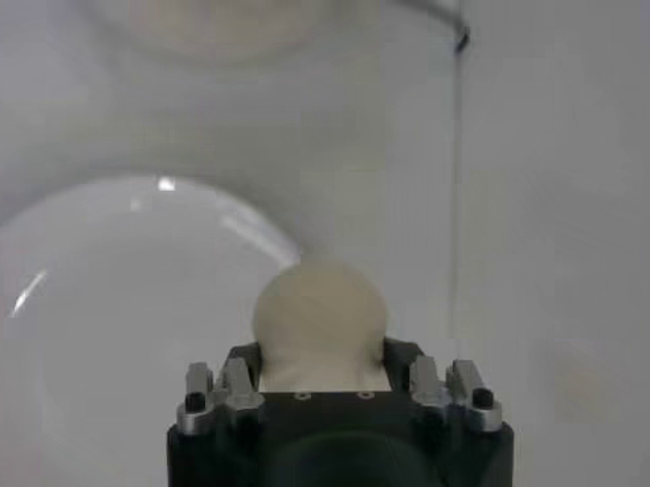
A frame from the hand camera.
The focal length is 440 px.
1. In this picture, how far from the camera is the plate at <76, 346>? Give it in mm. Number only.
343
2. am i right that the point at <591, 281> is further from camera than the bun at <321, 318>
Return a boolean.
True
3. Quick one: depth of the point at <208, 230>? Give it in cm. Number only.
38.4
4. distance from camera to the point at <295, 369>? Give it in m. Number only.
0.220
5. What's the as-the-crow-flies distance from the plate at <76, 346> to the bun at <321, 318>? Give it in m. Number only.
0.236
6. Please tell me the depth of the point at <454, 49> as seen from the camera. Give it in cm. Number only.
52.8
